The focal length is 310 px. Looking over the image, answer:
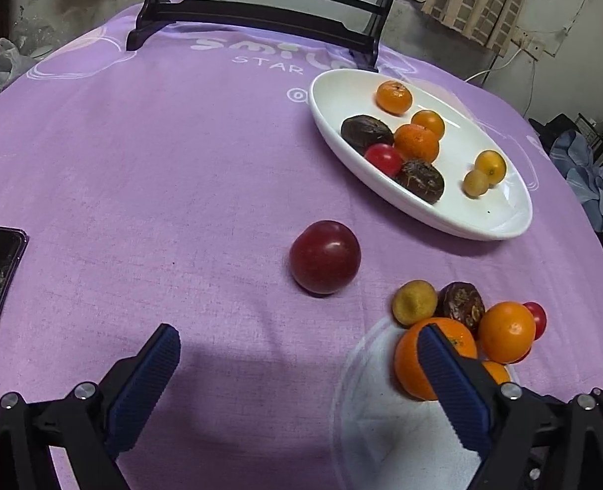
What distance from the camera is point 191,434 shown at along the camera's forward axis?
0.364 feet

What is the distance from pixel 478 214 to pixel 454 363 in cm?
21.8

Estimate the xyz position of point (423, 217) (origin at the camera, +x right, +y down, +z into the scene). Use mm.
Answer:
(84, -19, 198)

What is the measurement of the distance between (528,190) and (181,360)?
0.44m

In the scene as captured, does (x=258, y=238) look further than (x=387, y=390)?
Yes

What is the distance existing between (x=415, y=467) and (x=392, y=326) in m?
0.09

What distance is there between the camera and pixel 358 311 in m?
0.17

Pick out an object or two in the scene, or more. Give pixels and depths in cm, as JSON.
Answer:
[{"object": "dark red plum", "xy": [325, 256], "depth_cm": 15.0}, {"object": "white oval dish", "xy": [491, 221], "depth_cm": 25.0}, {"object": "purple tablecloth", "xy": [154, 166], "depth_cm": 19.1}]

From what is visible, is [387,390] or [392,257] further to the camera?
[392,257]

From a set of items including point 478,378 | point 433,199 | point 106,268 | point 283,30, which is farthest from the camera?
point 283,30

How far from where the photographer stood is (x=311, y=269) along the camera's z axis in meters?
0.15

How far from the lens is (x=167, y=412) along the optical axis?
0.372 ft

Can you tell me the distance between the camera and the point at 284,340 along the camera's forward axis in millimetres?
150

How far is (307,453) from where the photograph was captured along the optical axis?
119mm

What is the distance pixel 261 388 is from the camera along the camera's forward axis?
133 millimetres

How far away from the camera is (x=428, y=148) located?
241 mm

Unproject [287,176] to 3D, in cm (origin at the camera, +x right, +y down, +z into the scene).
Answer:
(-1.0, -5.0, 21.8)

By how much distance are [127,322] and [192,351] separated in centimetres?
3.7
